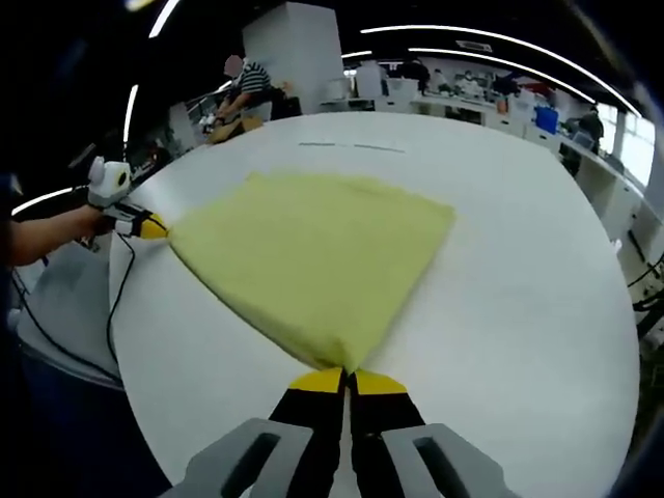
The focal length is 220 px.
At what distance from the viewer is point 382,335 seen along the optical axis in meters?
0.134

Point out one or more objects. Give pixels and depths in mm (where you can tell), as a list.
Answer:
- cloth (311, 243): 203 mm
- black cable (117, 299)

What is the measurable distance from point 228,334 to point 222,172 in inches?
19.68

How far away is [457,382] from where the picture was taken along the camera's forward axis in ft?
0.356

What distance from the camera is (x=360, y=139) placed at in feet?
1.588

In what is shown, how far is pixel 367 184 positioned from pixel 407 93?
7.479 ft

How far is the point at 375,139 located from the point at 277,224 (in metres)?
0.384

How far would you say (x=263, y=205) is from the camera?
0.282 metres

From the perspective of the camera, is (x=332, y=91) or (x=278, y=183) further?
(x=332, y=91)

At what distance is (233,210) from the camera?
292 millimetres

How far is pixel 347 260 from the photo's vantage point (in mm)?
180

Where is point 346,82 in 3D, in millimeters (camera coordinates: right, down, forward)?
(32, -2131, 1897)

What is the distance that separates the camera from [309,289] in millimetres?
164

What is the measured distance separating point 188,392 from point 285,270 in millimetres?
134

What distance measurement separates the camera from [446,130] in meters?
0.541

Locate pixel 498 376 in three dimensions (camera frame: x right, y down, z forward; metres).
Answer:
(0.101, 0.072, 0.103)

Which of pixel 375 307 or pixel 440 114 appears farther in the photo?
pixel 440 114

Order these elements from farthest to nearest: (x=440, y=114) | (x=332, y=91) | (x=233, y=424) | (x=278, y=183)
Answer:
(x=440, y=114) > (x=332, y=91) > (x=278, y=183) > (x=233, y=424)
